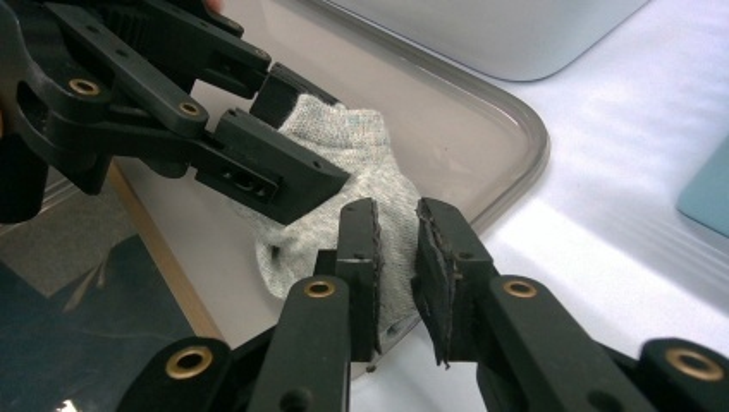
Seen from the camera, the surface at [110, 227] lies at a depth of 16.5 centimetres.
In camera coordinates, the surface at [105, 127] has a depth of 8.4 centimetres.
Along the camera's viewing axis, the surface at [167, 337] is 13.2 centimetres out.
For the surface at [573, 249] versus the surface at [465, 328], the deeper object is the surface at [573, 249].
Of the surface at [447, 74] and the surface at [540, 292], the one with the larger depth is the surface at [447, 74].
The straight-line distance between the surface at [110, 227] and the surface at [540, 292] is 17.4 centimetres.
